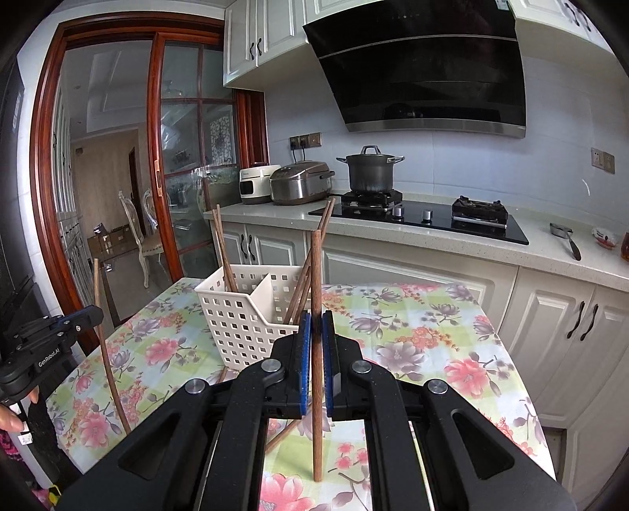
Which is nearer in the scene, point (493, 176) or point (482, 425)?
point (482, 425)

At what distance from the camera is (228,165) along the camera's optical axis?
1606 millimetres

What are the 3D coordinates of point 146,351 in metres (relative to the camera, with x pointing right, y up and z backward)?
(-0.333, -0.181, -0.366)

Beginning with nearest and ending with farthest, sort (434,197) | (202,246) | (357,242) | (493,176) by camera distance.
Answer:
(357,242) → (493,176) → (434,197) → (202,246)

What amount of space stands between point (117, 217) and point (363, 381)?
6.214 m

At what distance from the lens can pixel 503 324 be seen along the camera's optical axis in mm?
556

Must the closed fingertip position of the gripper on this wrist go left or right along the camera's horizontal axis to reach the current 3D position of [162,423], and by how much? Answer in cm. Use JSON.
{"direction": "left", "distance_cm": 4.4}

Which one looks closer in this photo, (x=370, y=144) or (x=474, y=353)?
(x=474, y=353)

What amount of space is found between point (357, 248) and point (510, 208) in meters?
0.801

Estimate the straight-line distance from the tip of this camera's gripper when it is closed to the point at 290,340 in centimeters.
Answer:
3.5

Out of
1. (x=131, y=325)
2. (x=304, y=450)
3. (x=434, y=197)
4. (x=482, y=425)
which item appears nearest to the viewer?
(x=482, y=425)

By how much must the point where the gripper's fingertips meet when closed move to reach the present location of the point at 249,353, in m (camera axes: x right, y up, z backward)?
(-0.095, -0.095, -0.184)

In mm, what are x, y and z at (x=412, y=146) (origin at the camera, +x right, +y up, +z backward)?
(487, 573, -1069)

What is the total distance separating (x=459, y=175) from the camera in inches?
38.43

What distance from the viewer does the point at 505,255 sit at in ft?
1.604

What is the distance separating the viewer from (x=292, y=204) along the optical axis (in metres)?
1.205

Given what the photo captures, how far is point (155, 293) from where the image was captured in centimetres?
214.0

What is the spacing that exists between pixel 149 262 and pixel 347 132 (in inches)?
111.58

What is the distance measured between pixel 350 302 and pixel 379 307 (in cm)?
6.5

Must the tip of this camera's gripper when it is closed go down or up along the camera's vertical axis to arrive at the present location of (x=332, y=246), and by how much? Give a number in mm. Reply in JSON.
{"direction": "up", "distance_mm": 83}

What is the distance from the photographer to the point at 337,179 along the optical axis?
1406 millimetres

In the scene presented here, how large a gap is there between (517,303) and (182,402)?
775mm

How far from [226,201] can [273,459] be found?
171.5 centimetres

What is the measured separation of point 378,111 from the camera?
0.977m

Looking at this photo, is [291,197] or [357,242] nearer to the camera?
[357,242]

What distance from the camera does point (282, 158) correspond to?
160.8cm

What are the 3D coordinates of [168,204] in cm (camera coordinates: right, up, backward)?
(-89.6, 33.1, -124.6)
